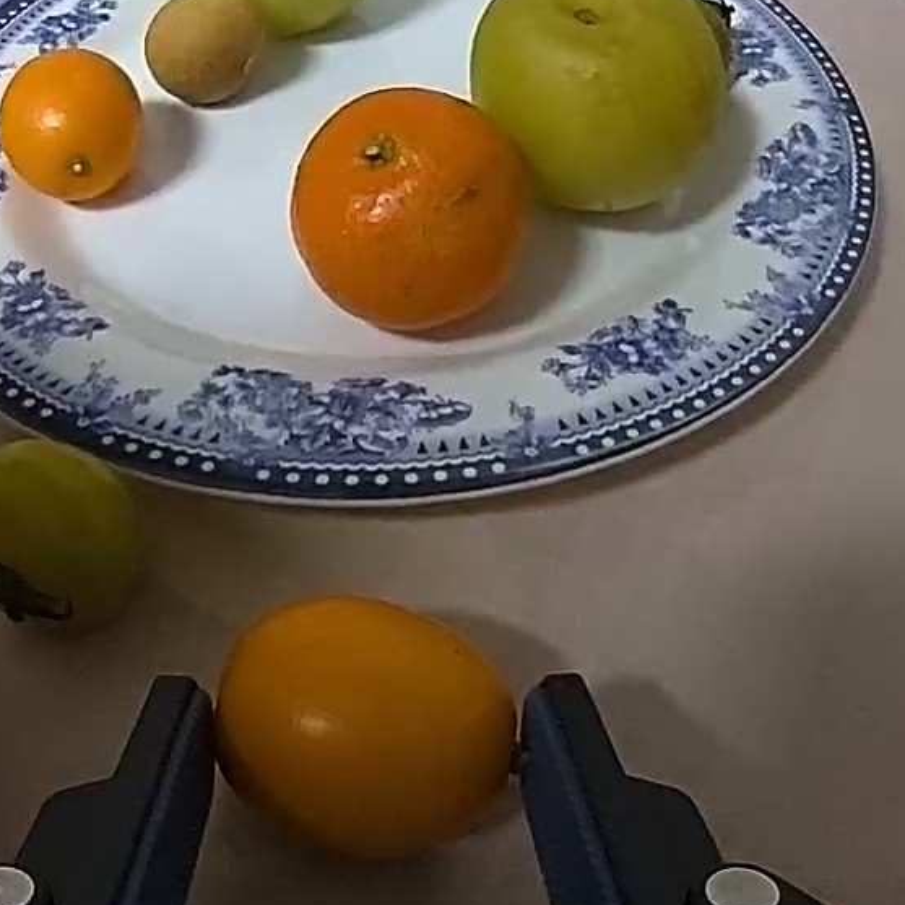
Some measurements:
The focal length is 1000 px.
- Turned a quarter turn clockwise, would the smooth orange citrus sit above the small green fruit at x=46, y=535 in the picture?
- No.
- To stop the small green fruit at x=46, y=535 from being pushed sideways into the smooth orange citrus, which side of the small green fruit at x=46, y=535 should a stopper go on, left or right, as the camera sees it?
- Right.
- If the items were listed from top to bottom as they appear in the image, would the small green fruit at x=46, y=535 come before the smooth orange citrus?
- Yes.
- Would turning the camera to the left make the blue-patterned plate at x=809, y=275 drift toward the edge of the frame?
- Yes.
